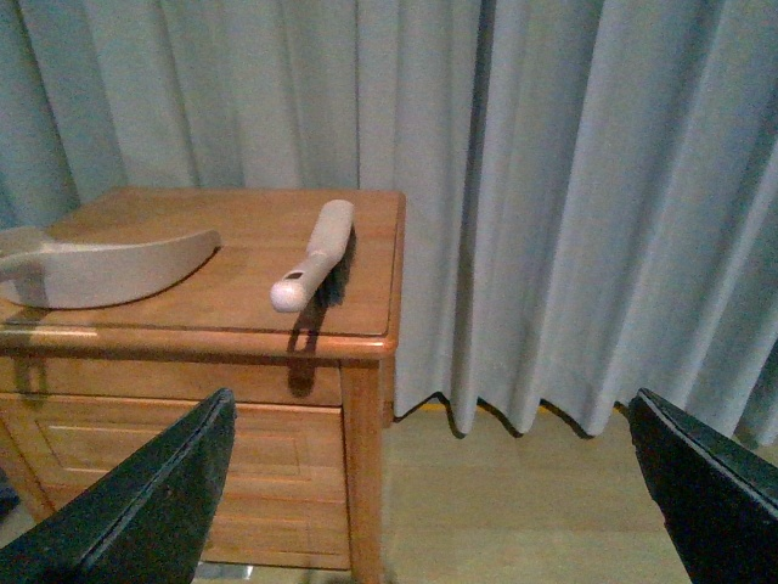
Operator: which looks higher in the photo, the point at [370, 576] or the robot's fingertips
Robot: The robot's fingertips.
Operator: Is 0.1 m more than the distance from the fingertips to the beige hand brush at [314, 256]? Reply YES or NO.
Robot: NO.
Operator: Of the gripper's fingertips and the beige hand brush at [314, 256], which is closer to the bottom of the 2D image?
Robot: The gripper's fingertips.
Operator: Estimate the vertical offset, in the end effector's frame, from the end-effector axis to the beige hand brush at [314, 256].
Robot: 0.100 m down.
